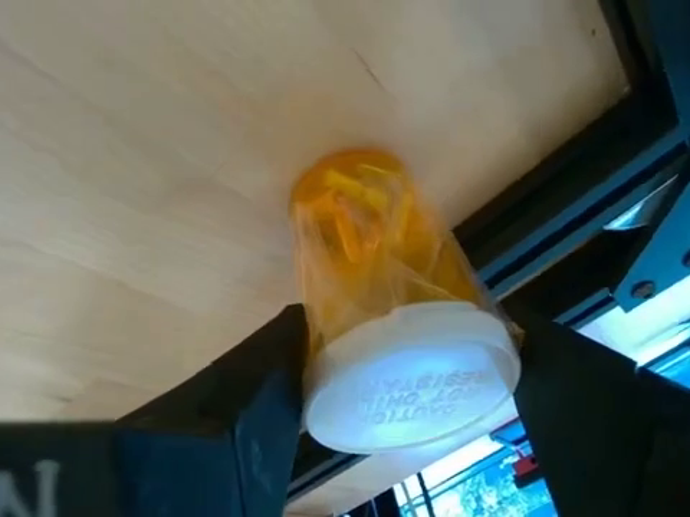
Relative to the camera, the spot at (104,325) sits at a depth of 0.148 m.
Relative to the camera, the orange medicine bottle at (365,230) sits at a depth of 0.105 m.
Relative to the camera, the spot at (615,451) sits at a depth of 0.064 m.
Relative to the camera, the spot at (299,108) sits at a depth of 0.112 m.
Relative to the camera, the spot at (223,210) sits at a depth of 0.128 m.
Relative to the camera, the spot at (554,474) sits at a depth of 0.081 m.
